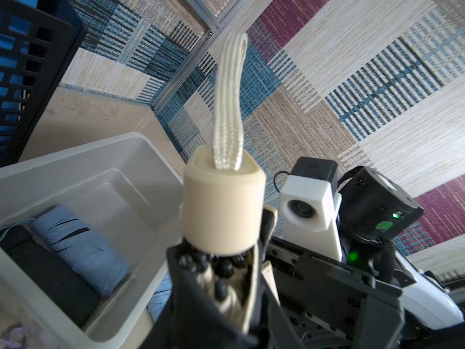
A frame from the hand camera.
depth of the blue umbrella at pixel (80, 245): 31.3 cm
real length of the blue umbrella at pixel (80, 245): 16.0 cm
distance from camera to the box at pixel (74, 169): 31.9 cm
